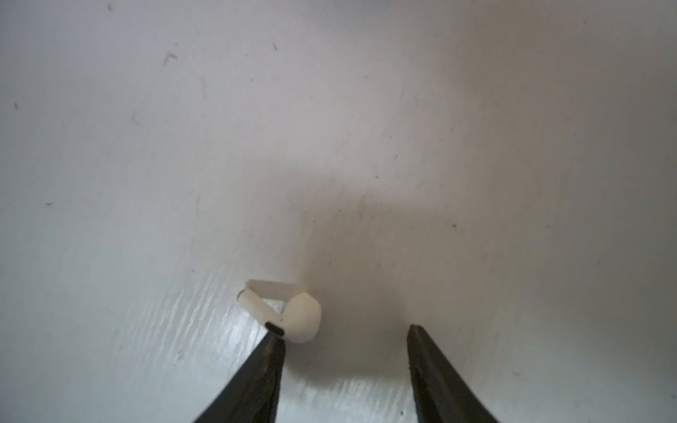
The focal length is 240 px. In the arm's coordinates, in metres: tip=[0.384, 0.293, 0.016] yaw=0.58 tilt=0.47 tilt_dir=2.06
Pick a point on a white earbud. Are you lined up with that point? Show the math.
White earbud: pixel (294, 325)
Where the gripper would land: (344, 332)
Gap right in the picture ≈ -0.019 m
Gap up in the picture ≈ 0.007 m
Picture right, in the arm's axes = (cos(yaw), sin(yaw)) = (cos(0.58), sin(0.58)) = (0.836, 0.548)
Picture up, in the arm's axes = (-sin(yaw), cos(yaw)) = (-0.548, 0.836)
Move = gap right × picture right + gap up × picture up = -0.019 × (0.836, 0.548) + 0.007 × (-0.548, 0.836) = (-0.020, -0.005) m
Goal = tip + move = (0.384, 0.293) + (-0.020, -0.005) = (0.364, 0.288) m
Length of the move = √((-0.020)² + (-0.005)²) = 0.021 m
Lined up (within 0.02 m)? 0.021 ≥ 0.02, so no
